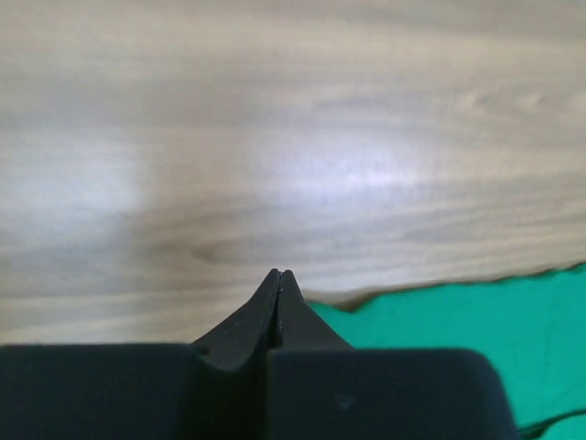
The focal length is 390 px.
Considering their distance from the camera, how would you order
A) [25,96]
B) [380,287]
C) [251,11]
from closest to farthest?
[25,96]
[251,11]
[380,287]

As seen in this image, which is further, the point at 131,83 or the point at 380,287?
the point at 380,287

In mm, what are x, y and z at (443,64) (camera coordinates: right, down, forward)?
(81, -84, 208)

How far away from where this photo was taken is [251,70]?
17.8cm

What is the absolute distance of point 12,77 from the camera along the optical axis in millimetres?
151

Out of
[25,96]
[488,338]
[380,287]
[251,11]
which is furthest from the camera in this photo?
[488,338]

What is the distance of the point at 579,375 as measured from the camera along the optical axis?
279 mm

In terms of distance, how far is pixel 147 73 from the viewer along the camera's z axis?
0.165 m

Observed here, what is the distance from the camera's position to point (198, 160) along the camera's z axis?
17.7cm

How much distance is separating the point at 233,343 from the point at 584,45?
0.921 feet

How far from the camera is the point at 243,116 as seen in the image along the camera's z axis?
18.0cm

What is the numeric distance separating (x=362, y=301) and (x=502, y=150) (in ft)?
0.403

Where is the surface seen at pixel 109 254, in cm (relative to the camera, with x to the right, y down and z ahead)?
(-8.2, 1.6, 17.1)

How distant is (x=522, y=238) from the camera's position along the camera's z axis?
24.3cm

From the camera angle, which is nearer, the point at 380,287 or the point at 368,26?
the point at 368,26

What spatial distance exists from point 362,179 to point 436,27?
3.52 inches

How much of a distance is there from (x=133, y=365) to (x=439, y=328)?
231 millimetres

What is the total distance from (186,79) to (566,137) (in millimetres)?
233

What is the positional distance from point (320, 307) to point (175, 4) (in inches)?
6.24

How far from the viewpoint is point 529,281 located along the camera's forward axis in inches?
9.81

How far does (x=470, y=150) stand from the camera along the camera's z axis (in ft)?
0.725

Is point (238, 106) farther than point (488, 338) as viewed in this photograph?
No

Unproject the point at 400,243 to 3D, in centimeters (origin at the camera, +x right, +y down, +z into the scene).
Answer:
(6.1, 1.3, 21.6)
